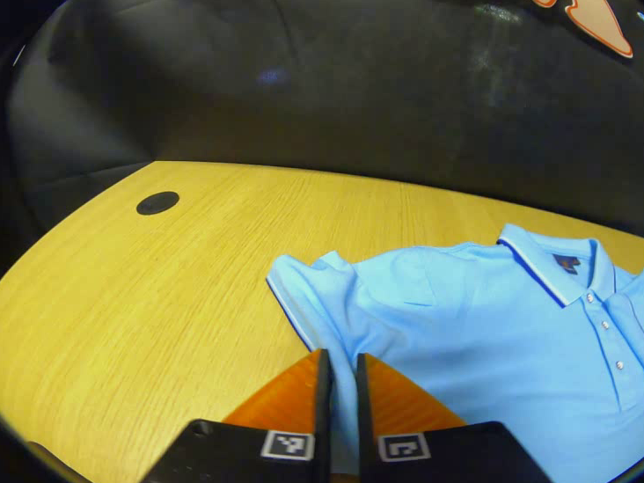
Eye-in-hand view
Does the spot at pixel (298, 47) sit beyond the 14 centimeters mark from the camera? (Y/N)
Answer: Y
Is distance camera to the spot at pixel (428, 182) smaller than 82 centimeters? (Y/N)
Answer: Y
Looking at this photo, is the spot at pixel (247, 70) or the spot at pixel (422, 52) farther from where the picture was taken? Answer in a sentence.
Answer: Comparing the spot at pixel (422, 52) and the spot at pixel (247, 70), the more distant object is the spot at pixel (247, 70).
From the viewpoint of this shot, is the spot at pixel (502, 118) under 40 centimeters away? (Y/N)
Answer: Y
